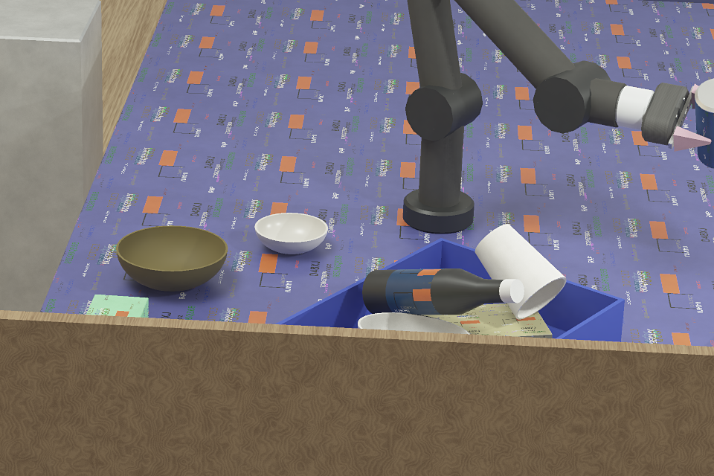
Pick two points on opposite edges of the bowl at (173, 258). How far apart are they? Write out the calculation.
Real span ~ 14.9 cm
Endpoints: (117, 258), (225, 258)
Apparent span = 225 - 117 = 108 px
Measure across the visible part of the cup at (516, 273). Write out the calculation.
Real span ~ 12.8 cm
Endpoints: (482, 239), (547, 304)
Apparent span = sqrt((547 - 482)**2 + (304 - 239)**2) = 92 px
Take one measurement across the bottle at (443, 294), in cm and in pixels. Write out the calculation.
Real span ~ 5.9 cm
Endpoints: (443, 268), (443, 314)
Apparent span = 314 - 268 = 46 px
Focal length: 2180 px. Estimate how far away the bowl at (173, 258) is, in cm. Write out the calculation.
Depth = focal length * real span / apparent span = 2180 * 14.9 / 108 = 300.8 cm
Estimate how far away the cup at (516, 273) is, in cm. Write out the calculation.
Depth = focal length * real span / apparent span = 2180 * 12.8 / 92 = 303.3 cm
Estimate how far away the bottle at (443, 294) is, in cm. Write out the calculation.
Depth = focal length * real span / apparent span = 2180 * 5.9 / 46 = 279.6 cm
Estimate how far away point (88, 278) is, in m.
3.066
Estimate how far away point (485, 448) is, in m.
2.249
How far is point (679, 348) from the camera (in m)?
2.206
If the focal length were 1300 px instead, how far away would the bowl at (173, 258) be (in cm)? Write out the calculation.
Depth = focal length * real span / apparent span = 1300 * 14.9 / 108 = 179.4 cm
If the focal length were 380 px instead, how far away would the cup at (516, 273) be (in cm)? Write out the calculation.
Depth = focal length * real span / apparent span = 380 * 12.8 / 92 = 52.9 cm
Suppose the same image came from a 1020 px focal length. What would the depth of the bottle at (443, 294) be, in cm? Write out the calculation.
Depth = focal length * real span / apparent span = 1020 * 5.9 / 46 = 130.8 cm
